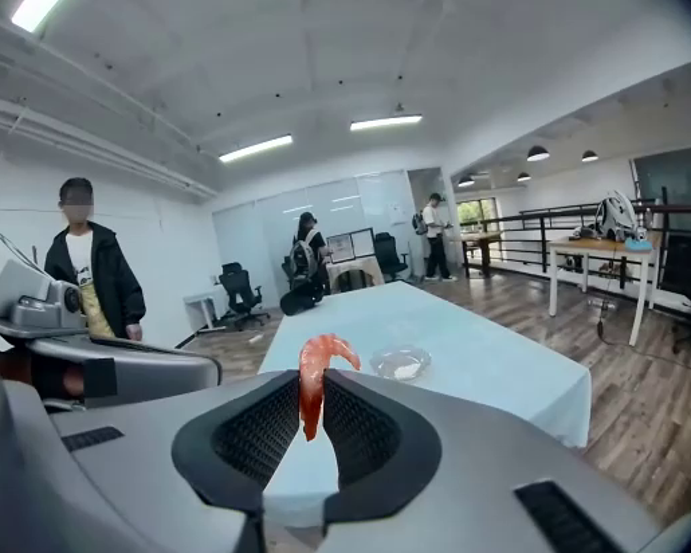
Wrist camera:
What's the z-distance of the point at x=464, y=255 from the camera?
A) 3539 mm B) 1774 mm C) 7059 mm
A)

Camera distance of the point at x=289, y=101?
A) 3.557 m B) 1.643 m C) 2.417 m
C)

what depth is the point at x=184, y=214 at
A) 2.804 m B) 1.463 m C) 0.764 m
A)

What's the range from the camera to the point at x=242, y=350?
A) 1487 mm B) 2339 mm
B)

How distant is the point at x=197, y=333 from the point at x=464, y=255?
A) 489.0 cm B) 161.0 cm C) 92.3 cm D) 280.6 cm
A)

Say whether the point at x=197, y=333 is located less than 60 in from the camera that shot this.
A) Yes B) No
B)

